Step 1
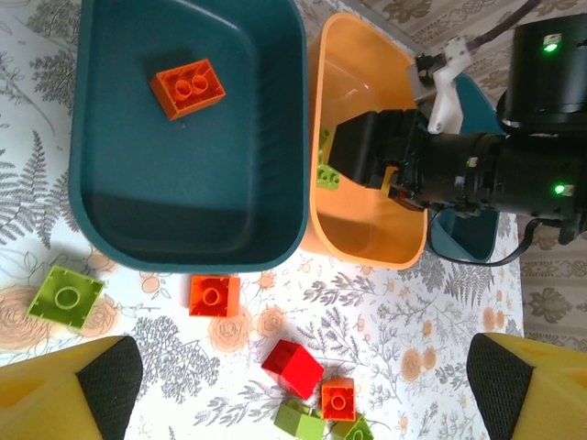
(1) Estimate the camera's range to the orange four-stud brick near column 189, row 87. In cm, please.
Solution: 28.1
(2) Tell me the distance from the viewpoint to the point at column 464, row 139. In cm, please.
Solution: 26.3
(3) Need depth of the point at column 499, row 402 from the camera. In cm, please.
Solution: 8.0
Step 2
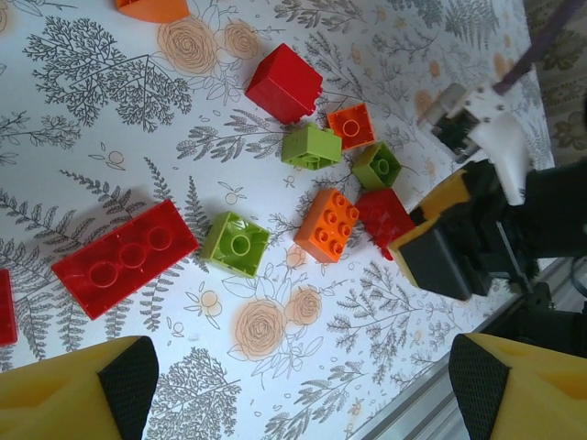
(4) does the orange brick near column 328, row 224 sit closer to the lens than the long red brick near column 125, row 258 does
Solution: nope
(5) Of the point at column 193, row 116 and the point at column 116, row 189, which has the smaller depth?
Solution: point at column 116, row 189
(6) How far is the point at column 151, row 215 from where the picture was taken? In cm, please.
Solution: 18.8
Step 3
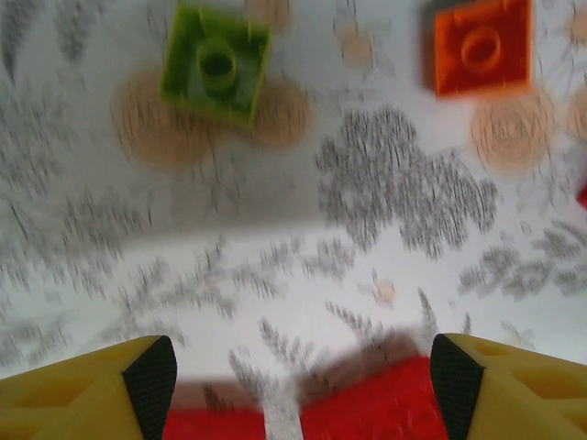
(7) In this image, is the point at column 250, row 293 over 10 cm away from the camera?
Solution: yep
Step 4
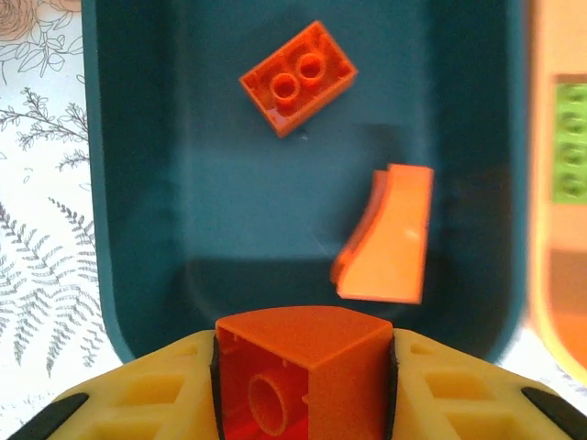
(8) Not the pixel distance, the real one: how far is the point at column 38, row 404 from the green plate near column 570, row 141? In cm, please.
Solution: 32.8
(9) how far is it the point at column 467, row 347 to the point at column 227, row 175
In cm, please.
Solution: 14.3
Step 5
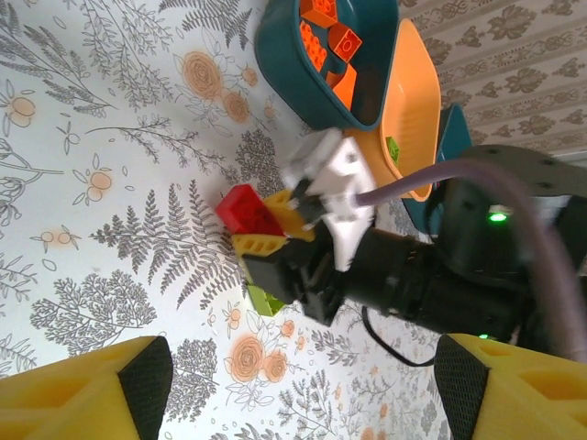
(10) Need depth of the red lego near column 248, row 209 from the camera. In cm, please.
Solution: 29.0
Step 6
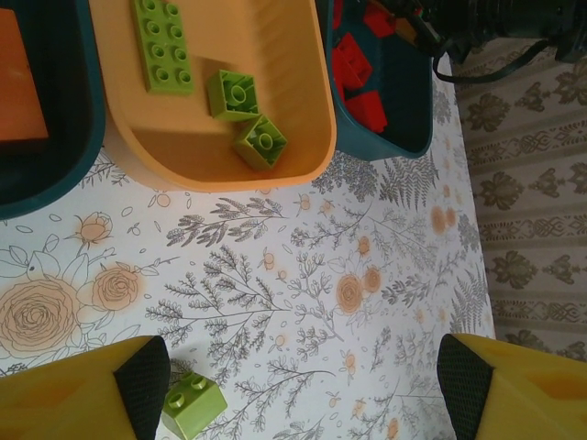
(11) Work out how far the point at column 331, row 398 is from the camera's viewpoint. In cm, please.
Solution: 33.1
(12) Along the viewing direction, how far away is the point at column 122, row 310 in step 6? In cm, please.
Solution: 22.2
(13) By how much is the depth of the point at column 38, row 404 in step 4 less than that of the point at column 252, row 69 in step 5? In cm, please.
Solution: 14.7
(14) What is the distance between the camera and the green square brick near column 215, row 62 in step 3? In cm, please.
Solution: 11.8
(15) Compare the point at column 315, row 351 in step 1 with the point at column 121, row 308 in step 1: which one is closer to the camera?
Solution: point at column 121, row 308 in step 1
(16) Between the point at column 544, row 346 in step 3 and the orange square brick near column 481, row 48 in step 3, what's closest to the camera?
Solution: orange square brick near column 481, row 48 in step 3
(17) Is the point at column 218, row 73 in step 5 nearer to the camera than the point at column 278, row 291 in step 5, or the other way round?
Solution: point at column 278, row 291 in step 5
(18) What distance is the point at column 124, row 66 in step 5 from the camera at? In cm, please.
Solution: 25.3
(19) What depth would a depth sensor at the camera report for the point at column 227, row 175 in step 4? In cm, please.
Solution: 19.6
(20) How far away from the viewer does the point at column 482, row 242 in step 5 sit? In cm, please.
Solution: 18.3
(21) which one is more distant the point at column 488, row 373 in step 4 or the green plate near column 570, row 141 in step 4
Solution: green plate near column 570, row 141 in step 4
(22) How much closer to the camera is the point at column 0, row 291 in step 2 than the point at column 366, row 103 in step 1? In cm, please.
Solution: 29.6
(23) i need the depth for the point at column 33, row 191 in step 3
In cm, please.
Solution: 13.5
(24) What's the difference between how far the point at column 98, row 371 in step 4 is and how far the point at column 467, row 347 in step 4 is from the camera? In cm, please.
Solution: 5.3
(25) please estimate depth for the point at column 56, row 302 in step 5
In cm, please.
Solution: 21.3
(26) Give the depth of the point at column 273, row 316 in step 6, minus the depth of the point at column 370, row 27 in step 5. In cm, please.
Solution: -18.2
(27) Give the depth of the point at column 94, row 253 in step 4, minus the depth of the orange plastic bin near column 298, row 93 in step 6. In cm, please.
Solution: -9.0
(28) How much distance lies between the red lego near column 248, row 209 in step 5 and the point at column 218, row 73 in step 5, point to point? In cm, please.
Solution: 12.8
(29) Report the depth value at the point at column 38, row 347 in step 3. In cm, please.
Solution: 14.3
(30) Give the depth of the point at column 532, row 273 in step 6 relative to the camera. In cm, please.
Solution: 60.3
